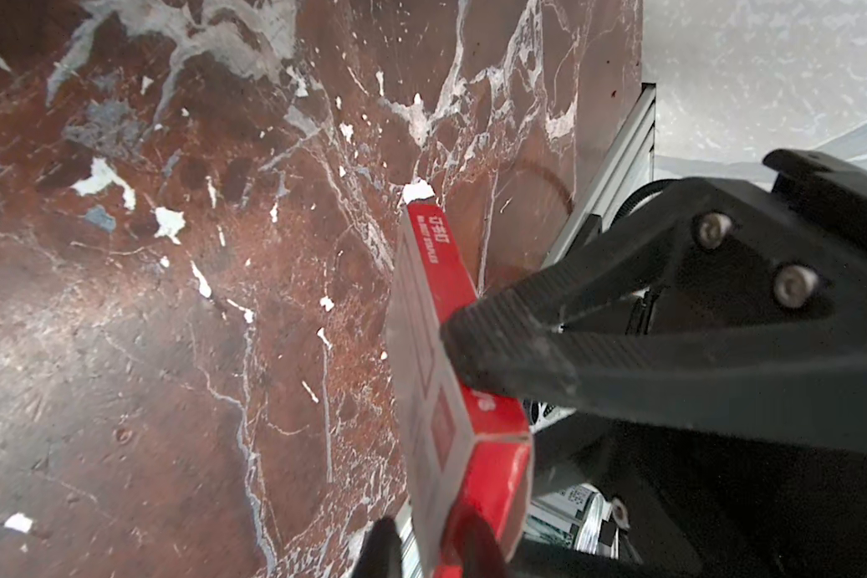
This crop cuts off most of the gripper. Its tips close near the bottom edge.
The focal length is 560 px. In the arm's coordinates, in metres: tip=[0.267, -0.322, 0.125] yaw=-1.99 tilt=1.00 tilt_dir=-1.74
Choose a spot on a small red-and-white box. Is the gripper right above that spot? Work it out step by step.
Small red-and-white box: at (465, 431)
Spot straight below the gripper: (419, 551)
Error right in the image ≈ 0.002 m
Error up in the image ≈ 0.023 m
Image right, in the arm's axes = (cos(yaw), sin(yaw)) = (cos(-1.99), sin(-1.99)) = (-0.407, -0.913)
Image up, in the arm's axes = (-sin(yaw), cos(yaw)) = (0.913, -0.407)
Move = error right × image right + error up × image up = 0.002 × (-0.407, -0.913) + 0.023 × (0.913, -0.407) = (0.020, -0.011) m
Target = tip + move = (0.267, -0.322) + (0.020, -0.011) = (0.287, -0.333) m
Distance to move = √(0.020² + (-0.011)²) = 0.023 m
Lined up (within 0.02 m)? 0.023 ≥ 0.02, so no
